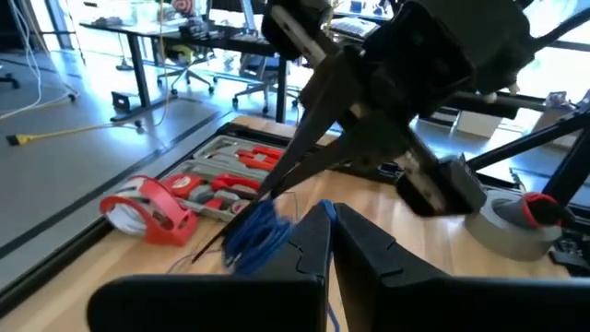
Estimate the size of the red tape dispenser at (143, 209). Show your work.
Actual size ≈ 12.3 cm
Endpoints: (121, 189), (182, 245)
Size in pixels = √((182 - 121)² + (245 - 189)²) = 83 px
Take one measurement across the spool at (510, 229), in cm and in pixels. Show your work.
Actual size ≈ 8.0 cm
Endpoints: (493, 251), (524, 212)
Size in pixels = √((524 - 493)² + (251 - 212)²) = 50 px
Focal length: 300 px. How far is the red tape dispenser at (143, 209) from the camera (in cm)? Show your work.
Depth = focal length × actual size / size in pixels = 300 × 12.3 / 83 = 44.5 cm
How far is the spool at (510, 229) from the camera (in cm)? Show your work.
Depth = focal length × actual size / size in pixels = 300 × 8.0 / 50 = 48.0 cm
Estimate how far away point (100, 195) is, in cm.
183.3
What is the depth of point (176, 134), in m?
2.628
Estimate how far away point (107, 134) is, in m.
2.510
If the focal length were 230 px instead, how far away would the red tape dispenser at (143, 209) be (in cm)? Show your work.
Depth = focal length × actual size / size in pixels = 230 × 12.3 / 83 = 34.1 cm
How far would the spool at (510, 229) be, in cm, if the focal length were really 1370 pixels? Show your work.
Depth = focal length × actual size / size in pixels = 1370 × 8.0 / 50 = 219.2 cm
